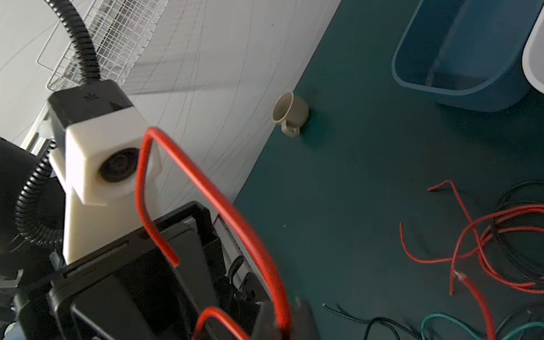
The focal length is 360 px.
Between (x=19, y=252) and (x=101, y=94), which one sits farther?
(x=19, y=252)

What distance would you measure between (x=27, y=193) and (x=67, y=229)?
0.145ft

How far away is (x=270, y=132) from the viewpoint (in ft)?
2.799

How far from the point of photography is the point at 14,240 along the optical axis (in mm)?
233

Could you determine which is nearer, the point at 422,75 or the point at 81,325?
the point at 81,325

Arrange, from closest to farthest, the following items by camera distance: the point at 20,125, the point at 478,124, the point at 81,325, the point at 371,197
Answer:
the point at 81,325 < the point at 478,124 < the point at 371,197 < the point at 20,125

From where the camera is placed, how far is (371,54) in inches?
24.46

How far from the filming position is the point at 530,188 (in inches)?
13.59

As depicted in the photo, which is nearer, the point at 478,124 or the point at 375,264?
the point at 478,124

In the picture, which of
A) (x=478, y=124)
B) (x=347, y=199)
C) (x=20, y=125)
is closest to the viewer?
(x=478, y=124)

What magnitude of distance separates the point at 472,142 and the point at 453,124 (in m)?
0.038

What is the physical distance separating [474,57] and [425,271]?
254 millimetres

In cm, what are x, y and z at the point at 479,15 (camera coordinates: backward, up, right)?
(-45.2, 19.2, 27.7)

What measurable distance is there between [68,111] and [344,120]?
509mm

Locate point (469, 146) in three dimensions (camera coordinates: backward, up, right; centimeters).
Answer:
(-41.0, 2.7, 22.7)

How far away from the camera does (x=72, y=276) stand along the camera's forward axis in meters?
0.195

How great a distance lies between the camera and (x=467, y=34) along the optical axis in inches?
18.03

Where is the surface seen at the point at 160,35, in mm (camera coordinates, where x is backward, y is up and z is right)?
(-700, 251, -217)

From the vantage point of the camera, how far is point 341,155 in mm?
588

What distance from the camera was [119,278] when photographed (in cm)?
19.7

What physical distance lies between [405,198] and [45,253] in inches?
14.80

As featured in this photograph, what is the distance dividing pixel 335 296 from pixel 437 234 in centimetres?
15.9

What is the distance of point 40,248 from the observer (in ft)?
0.801
